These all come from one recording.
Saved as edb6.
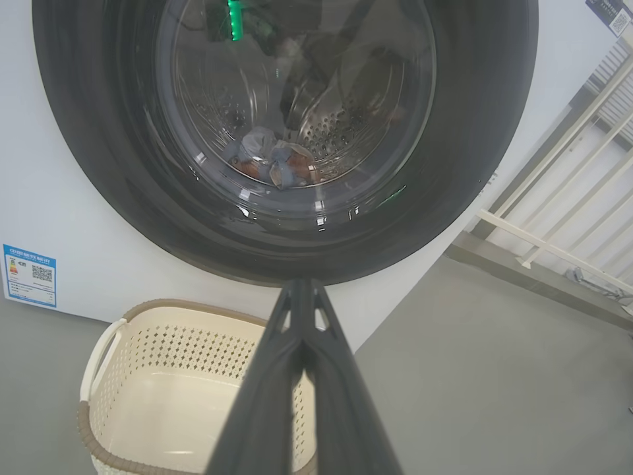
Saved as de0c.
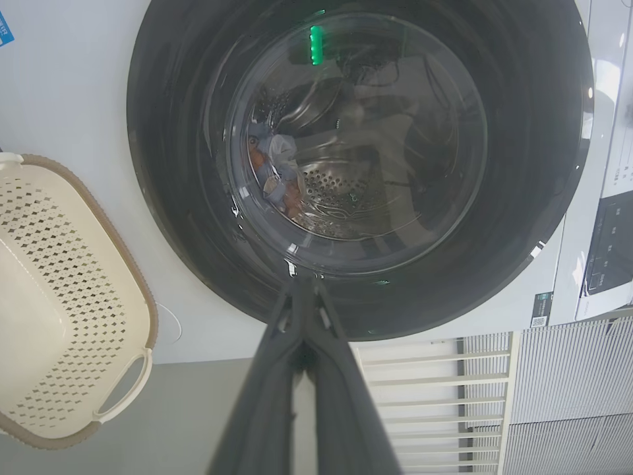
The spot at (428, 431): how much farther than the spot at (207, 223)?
Seen from the camera, the spot at (428, 431) lies further off than the spot at (207, 223) by about 48.2 in.
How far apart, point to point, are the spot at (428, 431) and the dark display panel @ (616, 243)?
The actual distance between the spot at (428, 431) and the dark display panel @ (616, 243) is close to 61.4 in.
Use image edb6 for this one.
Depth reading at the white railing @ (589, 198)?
The estimated depth of the white railing @ (589, 198) from the camera is 47.7 in.
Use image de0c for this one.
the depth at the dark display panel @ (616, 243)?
Measured from the camera, the dark display panel @ (616, 243) is 14.7 in away.
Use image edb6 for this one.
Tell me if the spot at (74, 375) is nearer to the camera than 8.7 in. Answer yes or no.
No.
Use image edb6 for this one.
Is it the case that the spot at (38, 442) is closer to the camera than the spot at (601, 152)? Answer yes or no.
Yes.
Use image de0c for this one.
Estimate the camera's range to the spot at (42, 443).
The spot at (42, 443) sits 11.7 in from the camera.
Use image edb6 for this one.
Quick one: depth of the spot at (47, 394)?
The distance from the camera to the spot at (47, 394) is 16.0 in.
